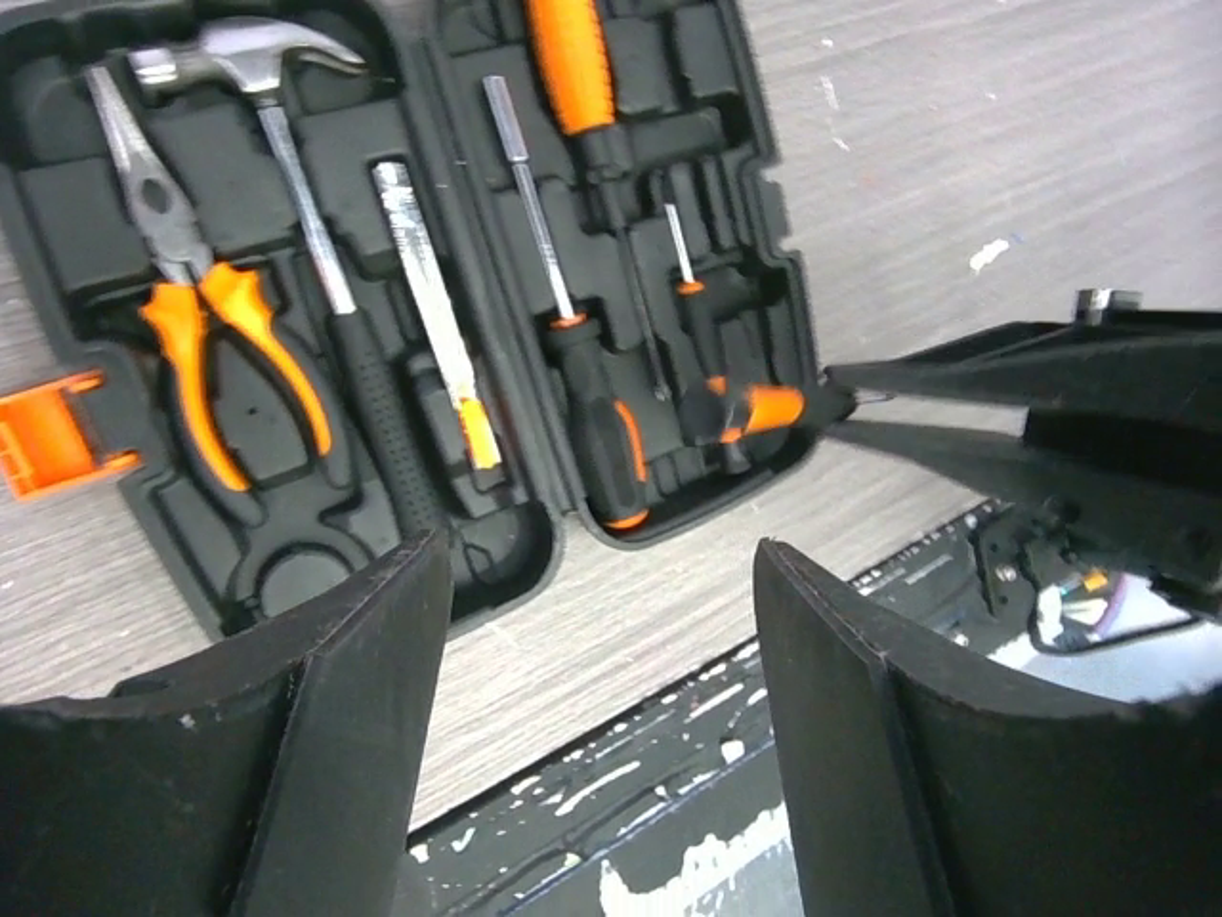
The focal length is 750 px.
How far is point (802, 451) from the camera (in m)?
0.378
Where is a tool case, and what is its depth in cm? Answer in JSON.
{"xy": [697, 144], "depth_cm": 35.6}
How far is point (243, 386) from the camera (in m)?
0.277
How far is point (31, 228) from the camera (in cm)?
23.5
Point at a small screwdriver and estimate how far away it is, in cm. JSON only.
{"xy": [604, 430], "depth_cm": 32.7}
